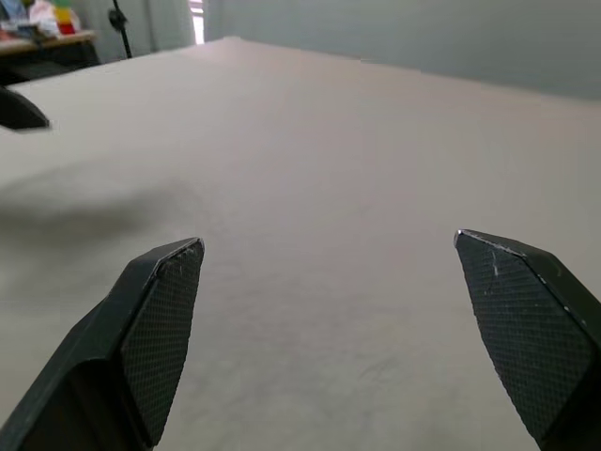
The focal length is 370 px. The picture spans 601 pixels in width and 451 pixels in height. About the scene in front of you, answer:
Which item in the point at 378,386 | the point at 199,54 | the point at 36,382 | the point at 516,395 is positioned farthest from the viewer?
the point at 199,54

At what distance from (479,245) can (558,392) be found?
1.43 inches

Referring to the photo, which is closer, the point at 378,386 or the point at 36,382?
the point at 36,382

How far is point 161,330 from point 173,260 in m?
0.015

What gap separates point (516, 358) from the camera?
0.249 feet

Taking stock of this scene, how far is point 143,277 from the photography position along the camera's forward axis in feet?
0.232

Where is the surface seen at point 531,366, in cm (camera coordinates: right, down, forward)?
(4.5, 2.7, 7.1)

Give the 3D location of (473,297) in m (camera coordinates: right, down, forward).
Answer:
(0.045, 0.018, 0.095)

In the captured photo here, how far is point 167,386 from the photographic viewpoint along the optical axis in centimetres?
7.4

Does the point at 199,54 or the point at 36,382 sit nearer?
the point at 36,382

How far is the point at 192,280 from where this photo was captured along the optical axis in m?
0.096

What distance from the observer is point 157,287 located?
0.231ft

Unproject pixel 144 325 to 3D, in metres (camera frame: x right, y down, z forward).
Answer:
(-0.027, 0.017, 0.065)

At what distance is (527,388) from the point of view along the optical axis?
72 mm

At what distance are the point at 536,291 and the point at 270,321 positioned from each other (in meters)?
0.164

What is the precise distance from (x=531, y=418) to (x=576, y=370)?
1.7cm

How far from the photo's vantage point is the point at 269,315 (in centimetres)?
22.0

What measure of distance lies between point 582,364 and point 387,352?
0.145 m

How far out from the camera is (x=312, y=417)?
170 mm

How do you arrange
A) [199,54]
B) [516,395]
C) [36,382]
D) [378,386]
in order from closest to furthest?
[36,382], [516,395], [378,386], [199,54]

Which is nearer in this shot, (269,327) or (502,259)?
(502,259)

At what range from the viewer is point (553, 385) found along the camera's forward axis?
0.065 m
